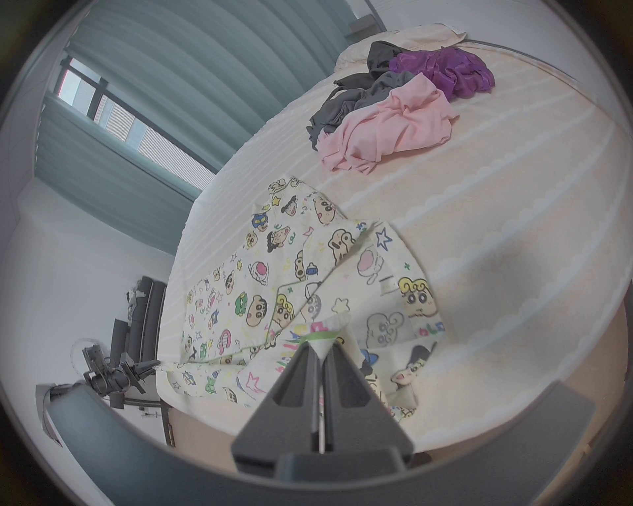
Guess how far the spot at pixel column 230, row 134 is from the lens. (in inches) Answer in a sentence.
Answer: Relative to the camera, the spot at pixel column 230, row 134 sits at a depth of 46in.
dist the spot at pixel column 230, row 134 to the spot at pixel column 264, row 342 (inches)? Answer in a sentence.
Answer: The 3D distance between the spot at pixel column 230, row 134 and the spot at pixel column 264, row 342 comes to 64in.
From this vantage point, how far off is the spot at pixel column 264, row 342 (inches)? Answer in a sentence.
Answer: The distance between the lens and the spot at pixel column 264, row 342 is 9in.
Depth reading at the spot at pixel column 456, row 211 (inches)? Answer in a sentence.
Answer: The spot at pixel column 456, row 211 appears at a camera distance of 6in.
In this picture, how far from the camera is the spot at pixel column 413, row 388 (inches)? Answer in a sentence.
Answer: Measured from the camera, the spot at pixel column 413, row 388 is 5in away.
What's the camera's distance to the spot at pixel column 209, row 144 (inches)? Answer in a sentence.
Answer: Along the camera's viewing axis, the spot at pixel column 209, row 144 is 47in out.
